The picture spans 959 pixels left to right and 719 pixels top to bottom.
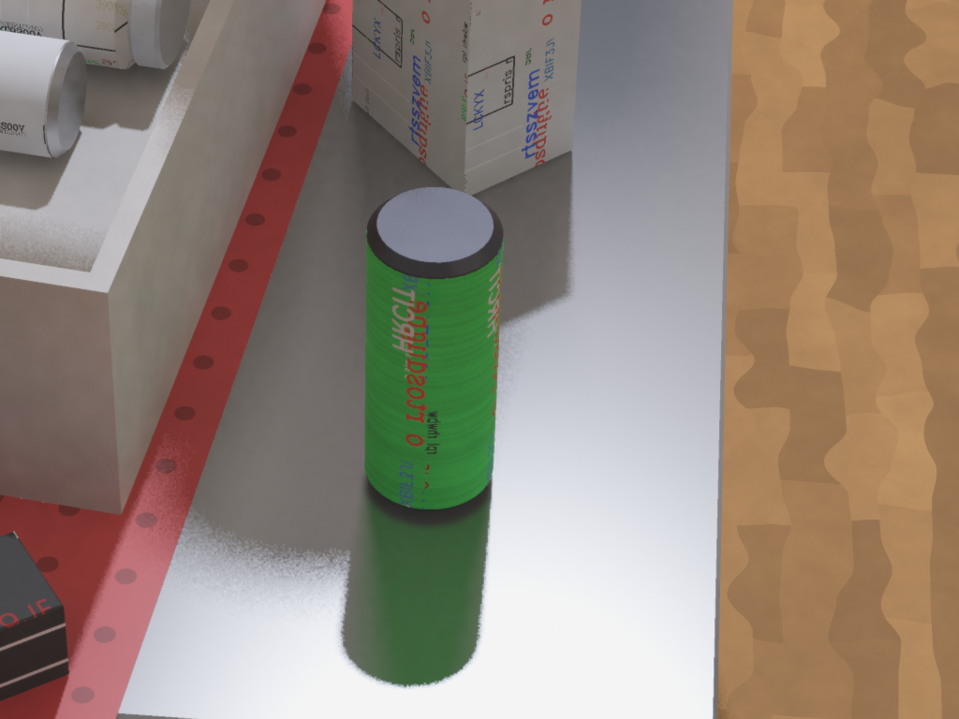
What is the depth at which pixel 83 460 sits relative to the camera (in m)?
1.348

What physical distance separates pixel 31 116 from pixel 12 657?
1.014 feet

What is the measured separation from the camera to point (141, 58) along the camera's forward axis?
154.9cm

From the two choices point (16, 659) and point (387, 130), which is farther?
point (387, 130)

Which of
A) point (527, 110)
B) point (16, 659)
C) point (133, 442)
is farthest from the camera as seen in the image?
point (527, 110)

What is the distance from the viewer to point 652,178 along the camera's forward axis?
60.39 inches

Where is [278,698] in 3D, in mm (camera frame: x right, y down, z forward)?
(-77, 130, 1295)

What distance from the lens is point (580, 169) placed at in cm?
153.7

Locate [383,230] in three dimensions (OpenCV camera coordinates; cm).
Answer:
(-3.7, -4.9, 129.5)

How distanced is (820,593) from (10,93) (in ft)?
3.624

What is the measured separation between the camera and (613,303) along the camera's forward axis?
4.822 ft

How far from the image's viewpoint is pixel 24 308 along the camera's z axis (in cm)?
129.9

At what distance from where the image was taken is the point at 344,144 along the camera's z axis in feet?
5.071

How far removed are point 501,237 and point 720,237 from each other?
228 millimetres

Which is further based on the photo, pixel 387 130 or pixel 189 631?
pixel 387 130

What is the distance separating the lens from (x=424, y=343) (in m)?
1.305

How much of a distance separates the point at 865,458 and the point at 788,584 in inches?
5.93

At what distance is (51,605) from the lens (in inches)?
50.14

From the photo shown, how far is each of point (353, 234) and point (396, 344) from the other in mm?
196

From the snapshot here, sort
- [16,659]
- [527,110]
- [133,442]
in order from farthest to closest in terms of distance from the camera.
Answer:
[527,110], [133,442], [16,659]

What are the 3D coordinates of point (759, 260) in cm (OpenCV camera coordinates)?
(22.7, -8.0, 272.7)

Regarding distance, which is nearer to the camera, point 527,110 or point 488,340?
point 488,340

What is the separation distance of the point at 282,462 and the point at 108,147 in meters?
0.218
